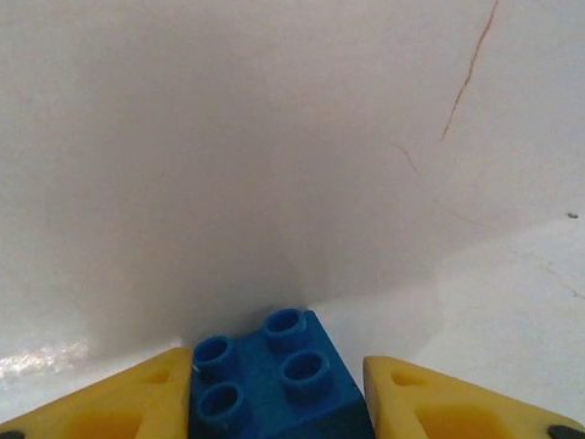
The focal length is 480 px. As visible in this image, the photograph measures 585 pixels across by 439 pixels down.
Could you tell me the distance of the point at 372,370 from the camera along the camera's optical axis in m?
0.084

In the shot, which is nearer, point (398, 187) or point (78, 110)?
point (78, 110)

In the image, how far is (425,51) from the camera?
0.104 meters

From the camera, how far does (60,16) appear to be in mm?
84

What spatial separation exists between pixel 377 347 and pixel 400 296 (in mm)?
14

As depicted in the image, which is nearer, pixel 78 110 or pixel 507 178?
pixel 78 110

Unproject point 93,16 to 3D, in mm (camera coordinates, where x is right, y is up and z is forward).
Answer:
(-37, 37, 85)

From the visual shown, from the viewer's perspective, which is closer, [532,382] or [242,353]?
[242,353]

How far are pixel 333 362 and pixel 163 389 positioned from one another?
3.3cm

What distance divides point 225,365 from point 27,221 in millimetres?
49

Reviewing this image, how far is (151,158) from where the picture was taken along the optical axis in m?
0.095

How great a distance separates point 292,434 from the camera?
8.2 centimetres

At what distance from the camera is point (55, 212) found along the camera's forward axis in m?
0.093

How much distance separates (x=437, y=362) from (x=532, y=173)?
55 millimetres

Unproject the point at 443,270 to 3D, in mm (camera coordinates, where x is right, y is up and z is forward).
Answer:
(38, -13, 121)

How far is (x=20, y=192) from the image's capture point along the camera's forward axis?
0.090 m

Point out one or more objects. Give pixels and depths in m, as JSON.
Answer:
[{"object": "blue brick", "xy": [266, 378], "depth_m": 0.094}]

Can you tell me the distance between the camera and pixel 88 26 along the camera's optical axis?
85 millimetres
